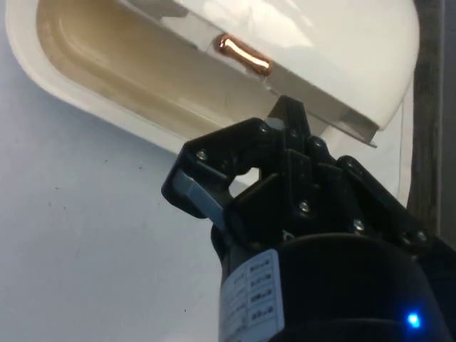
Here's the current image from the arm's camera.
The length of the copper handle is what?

4.5 centimeters

